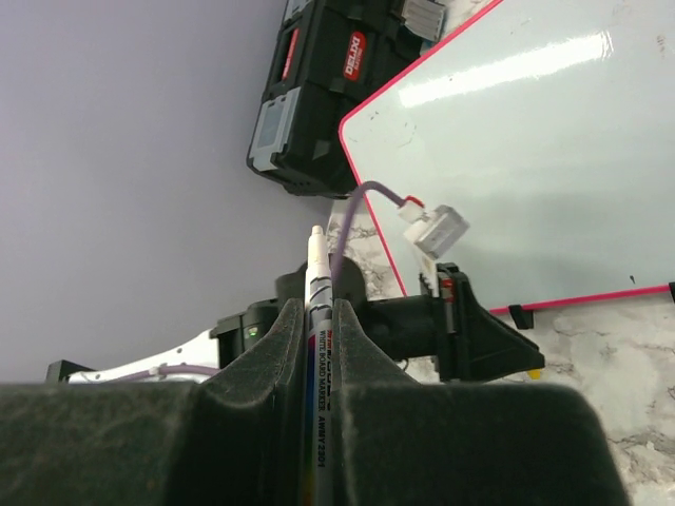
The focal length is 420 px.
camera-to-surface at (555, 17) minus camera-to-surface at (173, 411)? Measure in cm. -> The surface at (555, 17) is farther by 31.6 cm.
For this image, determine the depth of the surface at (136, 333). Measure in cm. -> 74.1 cm or so.
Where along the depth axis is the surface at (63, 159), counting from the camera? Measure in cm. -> About 64.4 cm.
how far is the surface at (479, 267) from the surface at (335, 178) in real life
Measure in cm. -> Best guess: 28.1 cm.
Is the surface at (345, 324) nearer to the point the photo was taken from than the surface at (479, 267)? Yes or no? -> Yes.
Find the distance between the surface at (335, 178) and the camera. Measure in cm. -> Around 66.0 cm.
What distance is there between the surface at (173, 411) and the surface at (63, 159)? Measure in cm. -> Around 76.0 cm, point to point.
